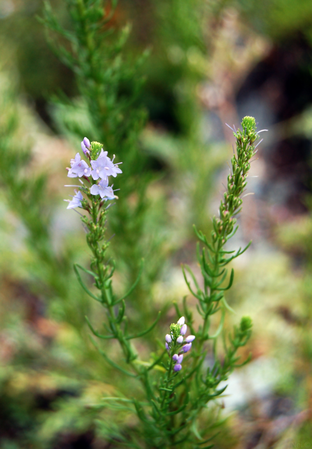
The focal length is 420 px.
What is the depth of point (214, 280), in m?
0.207
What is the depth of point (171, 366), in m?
0.180
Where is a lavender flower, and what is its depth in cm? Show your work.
Location: (104, 166)
Opposite edges: (91, 165), (119, 168)
Apparent size = √((119 - 91)² + (168 - 165)²) = 28 px
True size ≈ 1.1 cm
Depth = focal length · true size / apparent size = 420 · 1.1 / 28 = 16.5 cm
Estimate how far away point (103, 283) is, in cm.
19.1
